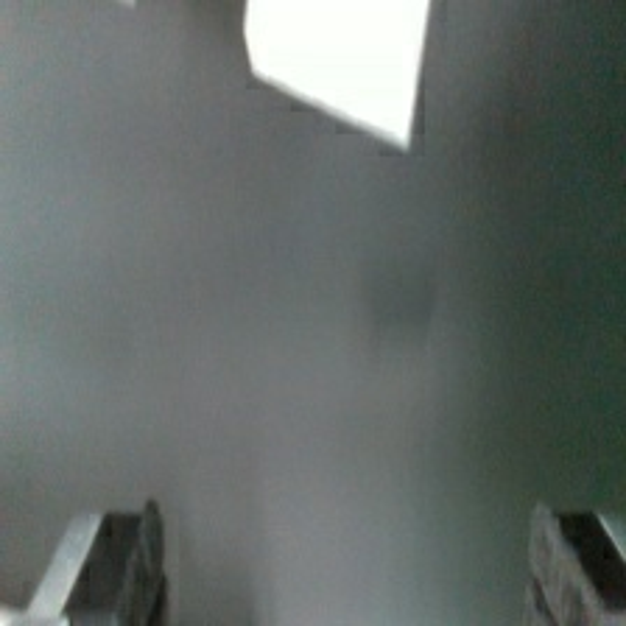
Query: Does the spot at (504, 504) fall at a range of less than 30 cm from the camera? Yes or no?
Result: yes
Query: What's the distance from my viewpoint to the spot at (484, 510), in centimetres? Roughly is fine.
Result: about 15 cm
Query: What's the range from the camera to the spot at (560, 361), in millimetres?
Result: about 143 mm
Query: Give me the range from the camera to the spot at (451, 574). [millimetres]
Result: about 154 mm
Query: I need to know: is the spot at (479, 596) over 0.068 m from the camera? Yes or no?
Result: yes
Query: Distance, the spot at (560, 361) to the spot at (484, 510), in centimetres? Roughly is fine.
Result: about 4 cm
